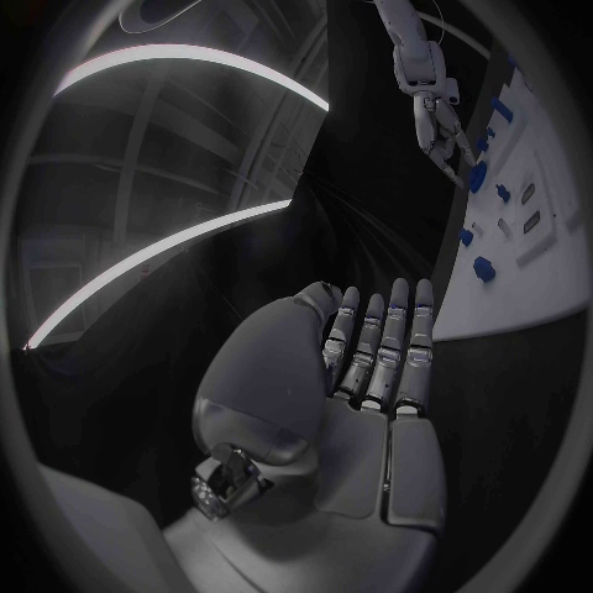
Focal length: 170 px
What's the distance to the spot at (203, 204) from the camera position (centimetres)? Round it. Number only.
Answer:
188
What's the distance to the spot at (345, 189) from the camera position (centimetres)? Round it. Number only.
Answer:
115
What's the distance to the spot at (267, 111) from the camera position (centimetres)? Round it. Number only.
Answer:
175
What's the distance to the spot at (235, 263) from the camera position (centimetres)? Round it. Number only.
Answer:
78
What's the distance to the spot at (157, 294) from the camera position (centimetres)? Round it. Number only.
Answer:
56
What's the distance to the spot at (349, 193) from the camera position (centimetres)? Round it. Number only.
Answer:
115
